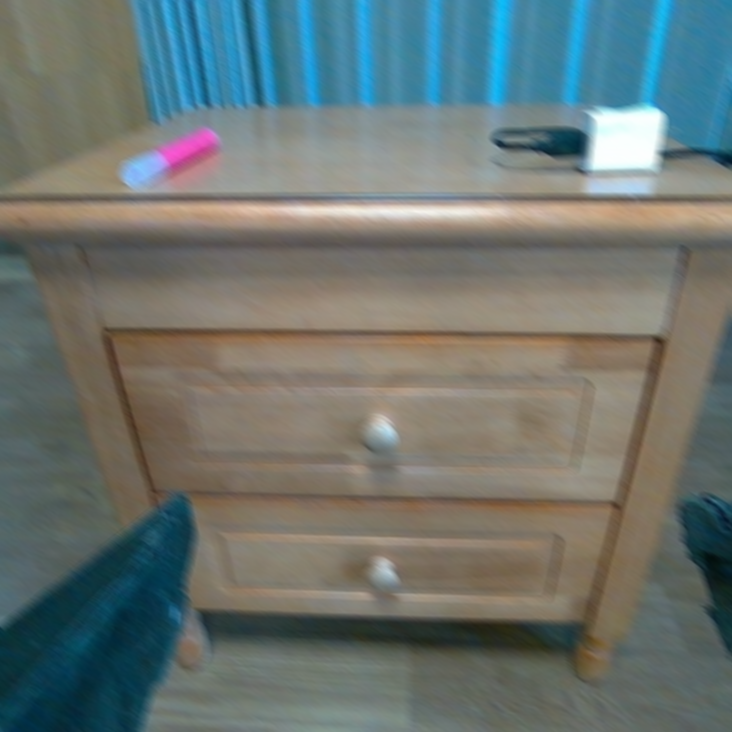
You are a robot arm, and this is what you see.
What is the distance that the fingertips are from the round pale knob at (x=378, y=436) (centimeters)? 32.7
